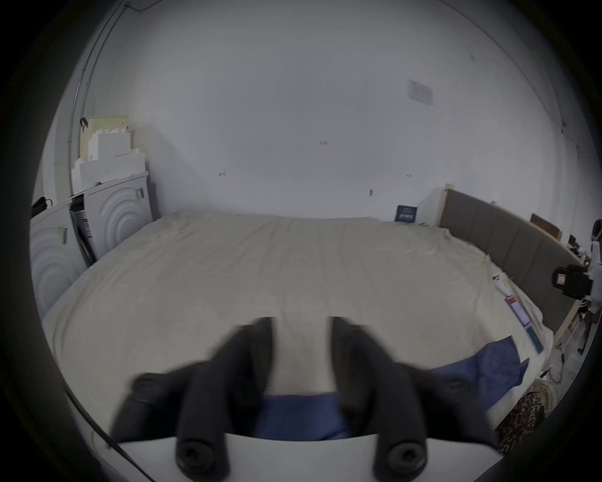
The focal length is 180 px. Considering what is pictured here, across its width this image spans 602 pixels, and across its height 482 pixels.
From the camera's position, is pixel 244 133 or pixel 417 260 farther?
pixel 244 133

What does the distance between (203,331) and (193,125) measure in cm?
123.7

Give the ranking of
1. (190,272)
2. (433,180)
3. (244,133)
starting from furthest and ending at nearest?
(433,180), (244,133), (190,272)

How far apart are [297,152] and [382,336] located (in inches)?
39.99

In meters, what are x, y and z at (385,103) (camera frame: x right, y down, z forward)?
(0.533, -0.880, 0.824)

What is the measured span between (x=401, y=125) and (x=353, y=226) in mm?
773

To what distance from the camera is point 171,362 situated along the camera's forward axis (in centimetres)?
23.8

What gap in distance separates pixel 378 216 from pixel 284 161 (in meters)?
0.728

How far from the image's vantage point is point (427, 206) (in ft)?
3.651

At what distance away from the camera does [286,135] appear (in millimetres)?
945

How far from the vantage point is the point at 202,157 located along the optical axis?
989 millimetres

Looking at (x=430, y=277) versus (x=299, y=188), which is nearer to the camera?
(x=430, y=277)

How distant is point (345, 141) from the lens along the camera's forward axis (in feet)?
3.135

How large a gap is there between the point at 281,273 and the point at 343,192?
764 millimetres

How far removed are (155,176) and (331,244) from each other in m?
1.396

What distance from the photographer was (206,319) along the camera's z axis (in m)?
0.355

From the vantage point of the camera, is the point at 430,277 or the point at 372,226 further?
the point at 372,226

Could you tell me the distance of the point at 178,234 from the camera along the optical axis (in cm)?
75.9

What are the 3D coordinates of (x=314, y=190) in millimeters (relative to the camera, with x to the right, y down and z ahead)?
(81, -325, 1090)

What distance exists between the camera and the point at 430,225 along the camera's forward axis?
3.621ft

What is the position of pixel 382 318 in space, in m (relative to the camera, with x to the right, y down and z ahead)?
(0.207, 0.195, 0.395)

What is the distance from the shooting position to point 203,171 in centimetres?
102.8

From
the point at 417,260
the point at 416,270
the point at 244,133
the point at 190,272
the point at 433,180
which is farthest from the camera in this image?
the point at 433,180
